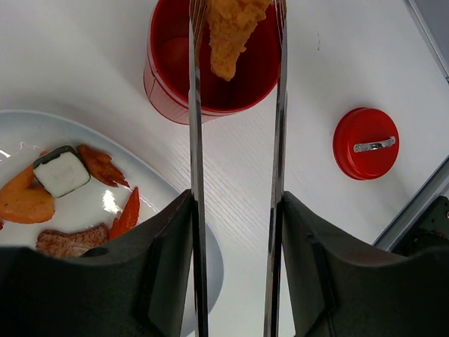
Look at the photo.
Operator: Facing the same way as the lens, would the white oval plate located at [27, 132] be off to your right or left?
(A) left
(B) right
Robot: A
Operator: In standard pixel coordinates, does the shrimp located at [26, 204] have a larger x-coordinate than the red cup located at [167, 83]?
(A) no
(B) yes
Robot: A
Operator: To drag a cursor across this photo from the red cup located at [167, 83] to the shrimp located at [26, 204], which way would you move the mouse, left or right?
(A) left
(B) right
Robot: A
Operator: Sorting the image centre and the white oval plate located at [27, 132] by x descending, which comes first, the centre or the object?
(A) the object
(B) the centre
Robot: B
